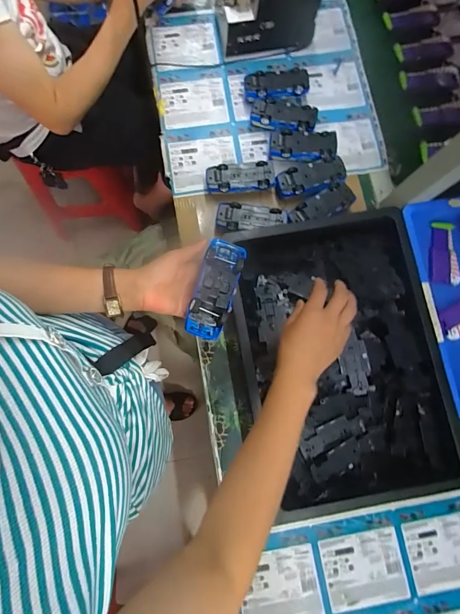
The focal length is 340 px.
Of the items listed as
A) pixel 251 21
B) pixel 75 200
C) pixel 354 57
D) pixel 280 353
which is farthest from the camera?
pixel 75 200

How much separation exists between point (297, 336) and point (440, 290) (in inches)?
16.06

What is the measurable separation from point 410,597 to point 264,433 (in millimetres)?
483

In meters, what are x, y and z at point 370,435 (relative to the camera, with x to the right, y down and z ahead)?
(0.218, 0.200, 0.556)

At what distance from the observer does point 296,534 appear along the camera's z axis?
0.61 m

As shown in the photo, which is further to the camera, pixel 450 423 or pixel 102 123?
pixel 102 123

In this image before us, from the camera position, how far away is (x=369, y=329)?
0.62 m

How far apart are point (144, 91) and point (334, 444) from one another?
0.94 metres

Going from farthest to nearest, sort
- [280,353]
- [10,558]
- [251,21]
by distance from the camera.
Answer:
1. [251,21]
2. [280,353]
3. [10,558]

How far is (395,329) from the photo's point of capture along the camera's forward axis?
605 millimetres

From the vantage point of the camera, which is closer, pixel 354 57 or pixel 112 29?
pixel 112 29

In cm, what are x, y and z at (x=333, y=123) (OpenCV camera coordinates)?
(21.7, -38.7, 71.8)

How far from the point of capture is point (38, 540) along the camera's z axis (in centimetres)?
17.8

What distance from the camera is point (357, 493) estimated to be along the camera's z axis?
1.776 ft

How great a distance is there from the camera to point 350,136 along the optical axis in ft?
2.35

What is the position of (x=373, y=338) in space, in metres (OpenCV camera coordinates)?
(0.251, 0.054, 0.619)

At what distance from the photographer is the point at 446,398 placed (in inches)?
22.42

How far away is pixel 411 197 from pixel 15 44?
712 mm

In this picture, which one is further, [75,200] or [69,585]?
[75,200]

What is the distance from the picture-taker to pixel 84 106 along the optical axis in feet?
2.10

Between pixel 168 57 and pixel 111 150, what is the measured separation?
0.28 metres

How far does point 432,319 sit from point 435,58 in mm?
588

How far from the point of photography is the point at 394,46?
28.98 inches
